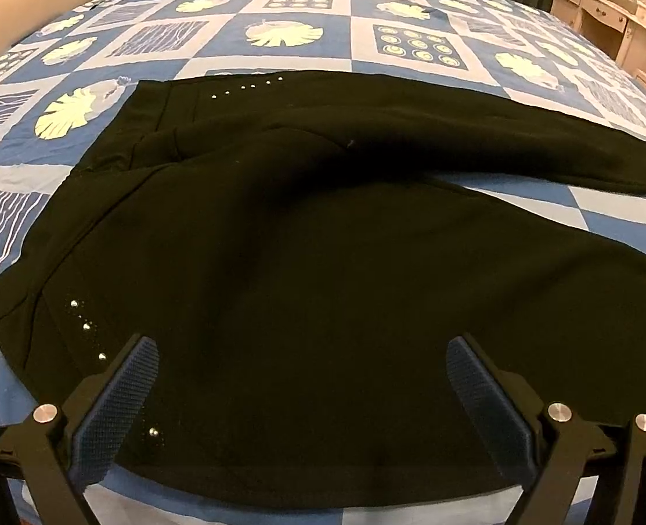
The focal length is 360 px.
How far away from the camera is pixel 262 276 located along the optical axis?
0.635 feet

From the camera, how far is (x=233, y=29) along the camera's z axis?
19.94 inches

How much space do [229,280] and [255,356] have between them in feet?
0.144

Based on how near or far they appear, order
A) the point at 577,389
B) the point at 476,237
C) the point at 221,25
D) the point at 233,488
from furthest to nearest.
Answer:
1. the point at 221,25
2. the point at 476,237
3. the point at 577,389
4. the point at 233,488

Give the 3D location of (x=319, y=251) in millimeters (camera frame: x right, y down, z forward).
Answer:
(-2, -7, 208)

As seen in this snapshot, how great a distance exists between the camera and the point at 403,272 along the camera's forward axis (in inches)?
8.06

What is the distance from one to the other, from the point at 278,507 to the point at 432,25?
0.805 meters

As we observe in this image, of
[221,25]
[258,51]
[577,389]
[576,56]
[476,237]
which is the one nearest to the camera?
[577,389]

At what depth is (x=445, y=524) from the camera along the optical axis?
135 mm

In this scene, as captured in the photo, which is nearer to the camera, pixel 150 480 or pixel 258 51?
pixel 150 480

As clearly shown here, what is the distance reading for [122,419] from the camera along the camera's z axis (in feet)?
0.263

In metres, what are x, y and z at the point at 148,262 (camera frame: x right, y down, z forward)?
(-0.096, 0.001, 0.181)

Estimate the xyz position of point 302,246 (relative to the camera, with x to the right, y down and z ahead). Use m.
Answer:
(-0.012, -0.009, 0.209)

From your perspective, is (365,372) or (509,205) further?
(509,205)

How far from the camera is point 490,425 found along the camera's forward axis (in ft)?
0.262

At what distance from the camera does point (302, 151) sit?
22.5cm

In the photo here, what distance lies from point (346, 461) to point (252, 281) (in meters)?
0.104

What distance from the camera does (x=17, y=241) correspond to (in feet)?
0.713

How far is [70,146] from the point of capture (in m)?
0.295

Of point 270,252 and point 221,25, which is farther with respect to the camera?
point 221,25

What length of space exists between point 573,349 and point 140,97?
452 mm

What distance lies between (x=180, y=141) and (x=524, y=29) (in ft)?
3.406

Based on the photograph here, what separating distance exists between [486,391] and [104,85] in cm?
53.0
